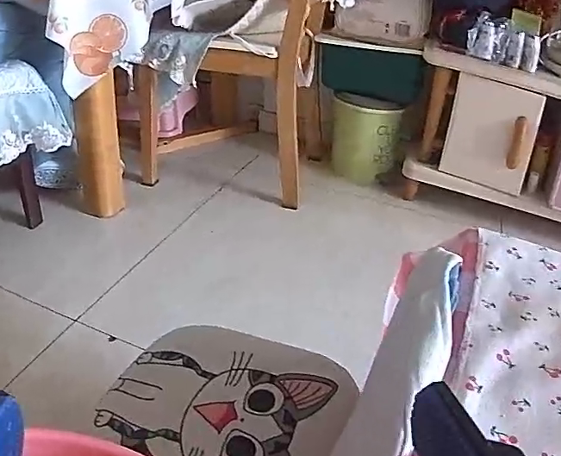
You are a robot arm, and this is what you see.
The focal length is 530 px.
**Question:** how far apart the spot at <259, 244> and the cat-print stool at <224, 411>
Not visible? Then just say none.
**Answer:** roughly 77.3 centimetres

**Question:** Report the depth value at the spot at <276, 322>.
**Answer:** Around 103.9 centimetres.

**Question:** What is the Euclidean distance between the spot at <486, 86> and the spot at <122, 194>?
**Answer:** Just about 98.6 centimetres.

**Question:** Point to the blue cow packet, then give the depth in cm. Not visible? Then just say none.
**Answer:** none

